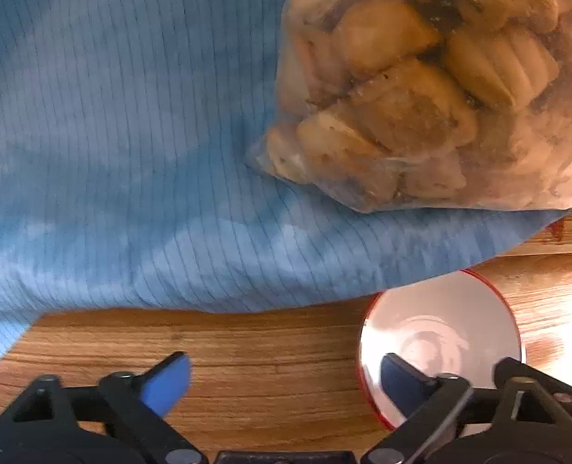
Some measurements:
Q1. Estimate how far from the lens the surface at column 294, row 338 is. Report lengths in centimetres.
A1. about 16.3cm

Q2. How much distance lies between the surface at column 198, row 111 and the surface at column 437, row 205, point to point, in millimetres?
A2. about 92mm

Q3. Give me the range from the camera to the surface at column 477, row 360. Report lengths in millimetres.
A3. about 147mm

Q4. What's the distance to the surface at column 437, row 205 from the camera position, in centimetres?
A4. about 9.9cm

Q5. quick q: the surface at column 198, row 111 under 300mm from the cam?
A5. yes

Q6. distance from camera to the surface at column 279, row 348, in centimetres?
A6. about 16.1cm

